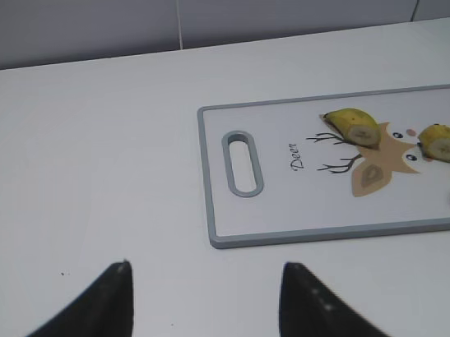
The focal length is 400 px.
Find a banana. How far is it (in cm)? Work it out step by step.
Location: (438, 139)
Endpoints: (439, 124), (439, 159)
Size in pixels = 159 - 124 = 35 px
Real size: about 4.0 cm
Distance from the camera = focal length * real size / size in pixels = 400 * 4.0 / 35 = 45.7 cm
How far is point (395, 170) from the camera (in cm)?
45.8
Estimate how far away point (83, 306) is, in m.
0.09
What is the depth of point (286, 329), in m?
0.11
